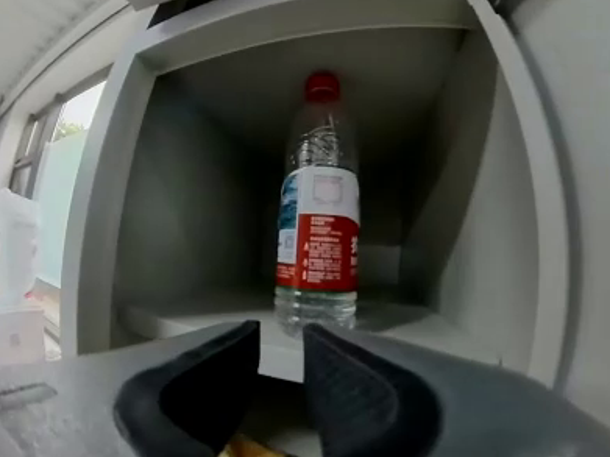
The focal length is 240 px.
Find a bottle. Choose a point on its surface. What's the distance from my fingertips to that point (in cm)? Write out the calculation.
Where the fingertips would meet: pixel (259, 319), depth: about 10.7 cm
Bottle: pixel (319, 212), depth: about 16.5 cm
Forward = object depth - fingertip depth = 16.5 - 10.7 = 5.8 cm
Right of the fingertips: about 3.9 cm
Down from the fingertips: about -5.0 cm
Total distance = sqrt(forward^2 + right^2 + down^2) = sqrt(5.8^2 + 3.9^2 + (-5.0)^2) = 8.6 cm
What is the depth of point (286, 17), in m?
0.129
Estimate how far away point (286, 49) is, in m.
0.182
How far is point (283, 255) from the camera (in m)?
0.173
